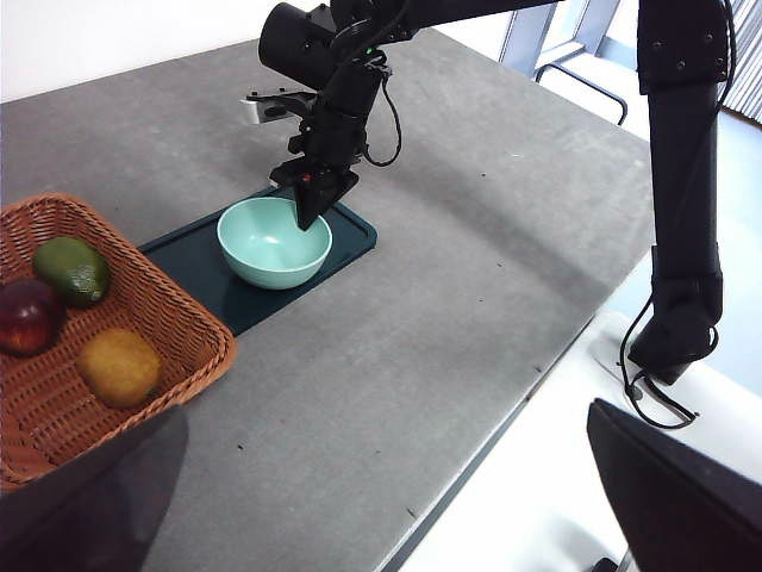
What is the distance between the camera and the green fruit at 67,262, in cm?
Approx. 50.4 centimeters
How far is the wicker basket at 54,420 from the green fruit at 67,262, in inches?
Approx. 5.7 inches
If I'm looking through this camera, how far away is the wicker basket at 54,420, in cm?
Approx. 45.6 centimeters
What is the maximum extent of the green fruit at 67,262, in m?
Approx. 0.073 meters
